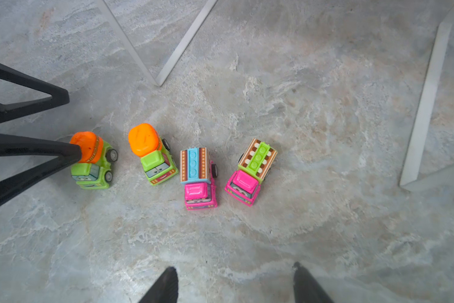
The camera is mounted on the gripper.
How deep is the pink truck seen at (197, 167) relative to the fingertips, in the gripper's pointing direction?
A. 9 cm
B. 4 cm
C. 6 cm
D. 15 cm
A. 9 cm
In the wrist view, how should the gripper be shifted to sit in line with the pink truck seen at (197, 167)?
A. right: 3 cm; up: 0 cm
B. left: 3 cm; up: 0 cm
B. left: 3 cm; up: 0 cm
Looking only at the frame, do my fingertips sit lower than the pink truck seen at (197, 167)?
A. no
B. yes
B. yes
